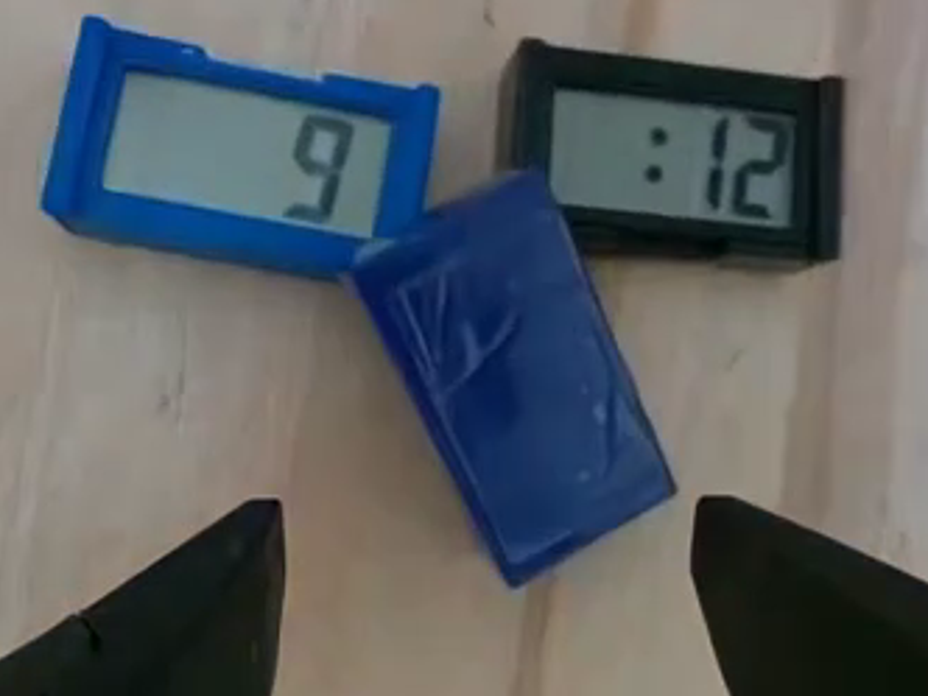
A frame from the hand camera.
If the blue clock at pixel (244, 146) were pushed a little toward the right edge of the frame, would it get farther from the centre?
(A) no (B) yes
A
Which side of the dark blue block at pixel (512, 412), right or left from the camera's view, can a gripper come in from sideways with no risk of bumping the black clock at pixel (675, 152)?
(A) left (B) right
A
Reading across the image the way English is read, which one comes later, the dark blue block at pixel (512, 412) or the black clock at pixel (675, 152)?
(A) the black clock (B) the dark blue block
A
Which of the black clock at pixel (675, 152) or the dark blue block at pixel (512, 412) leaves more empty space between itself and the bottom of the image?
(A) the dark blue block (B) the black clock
B
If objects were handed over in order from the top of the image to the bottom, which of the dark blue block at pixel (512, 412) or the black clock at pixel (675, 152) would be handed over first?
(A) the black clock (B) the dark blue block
A
